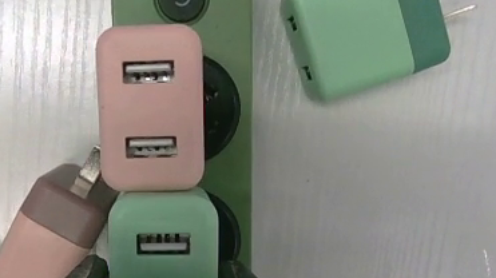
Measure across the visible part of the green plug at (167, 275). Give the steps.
Real size ≈ 2.5 cm
Opposite edges: (110, 275), (217, 275)
Apparent size = 217 − 110 = 107 px
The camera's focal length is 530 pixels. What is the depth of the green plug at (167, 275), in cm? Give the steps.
Distance from the camera = focal length × real size / apparent size = 530 × 2.5 / 107 = 12.4 cm
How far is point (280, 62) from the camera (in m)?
0.198
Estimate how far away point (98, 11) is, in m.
0.195
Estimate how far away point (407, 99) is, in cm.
20.0
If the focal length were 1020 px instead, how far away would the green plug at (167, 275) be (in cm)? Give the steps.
Distance from the camera = focal length × real size / apparent size = 1020 × 2.5 / 107 = 23.8 cm
